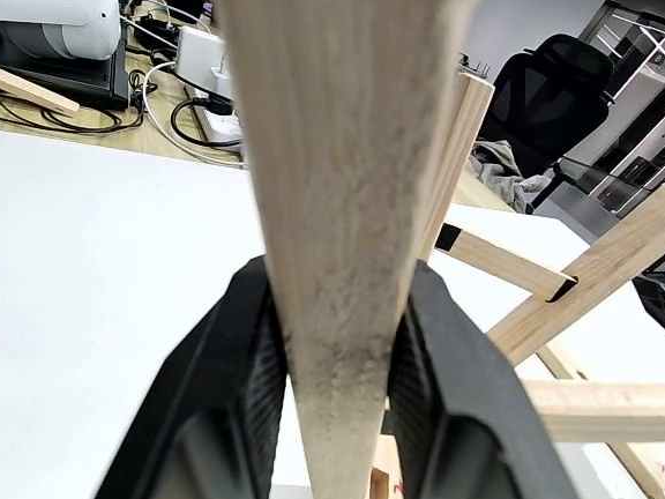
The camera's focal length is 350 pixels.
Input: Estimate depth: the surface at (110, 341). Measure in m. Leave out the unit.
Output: 0.239
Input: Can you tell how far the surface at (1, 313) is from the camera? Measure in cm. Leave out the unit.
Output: 22.3
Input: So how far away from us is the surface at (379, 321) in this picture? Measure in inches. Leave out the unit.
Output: 2.5
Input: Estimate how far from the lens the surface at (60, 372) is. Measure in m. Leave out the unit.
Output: 0.214
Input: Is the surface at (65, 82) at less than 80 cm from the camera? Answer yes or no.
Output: Yes.
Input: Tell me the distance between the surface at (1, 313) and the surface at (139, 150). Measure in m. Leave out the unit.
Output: 0.262
